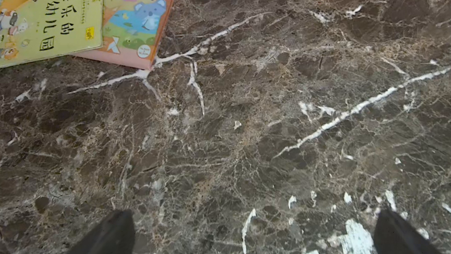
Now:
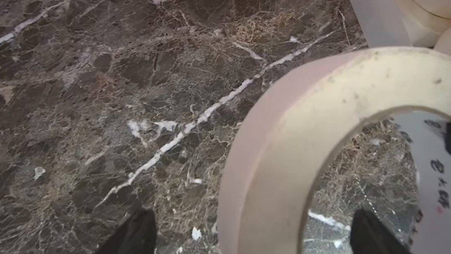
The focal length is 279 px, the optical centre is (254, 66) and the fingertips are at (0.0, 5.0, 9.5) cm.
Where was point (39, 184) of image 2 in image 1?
[237, 132]
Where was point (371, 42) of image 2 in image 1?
out of view
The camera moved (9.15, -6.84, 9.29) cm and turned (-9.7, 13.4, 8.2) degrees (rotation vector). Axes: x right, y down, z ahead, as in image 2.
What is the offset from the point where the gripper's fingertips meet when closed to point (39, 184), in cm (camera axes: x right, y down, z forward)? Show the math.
In image 1: (237, 132)
Lens distortion: small
Corrected for the turn = (237, 132) rotated by (9.7, -13.4, -8.2) degrees = (177, 92)
Disparity in x = 177 - 39 = 138 px
Pixels from centre = 177 - 254 = -77 px
Depth = (focal length * move right - pixels from centre * move ahead) / disparity = (279 * 9.15 - (-77) * 9.29) / 138 = (2552.85 - (-715.33)) / 138 = 3268.18 / 138 = 23.7 cm
Right of the camera: about -18.3 cm
Down from the camera: about 9.4 cm
From the fingertips = (right, down, depth) - fingertips = (-18.3, 9.4, 23.7) - (0.0, 5.0, 9.5) = (-18.3, 4.4, 14.2) cm
Between the fingers? no
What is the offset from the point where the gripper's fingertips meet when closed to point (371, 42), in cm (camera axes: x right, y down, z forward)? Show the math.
In image 1: out of view, so can't triangulate
Estimated depth: about 29.9 cm
Right of the camera: about 12.6 cm
Down from the camera: about -2.4 cm
From the fingertips = (right, down, depth) - fingertips = (12.6, -2.4, 29.9) - (0.0, 5.0, 9.5) = (12.6, -7.4, 20.4) cm
Between the fingers? no
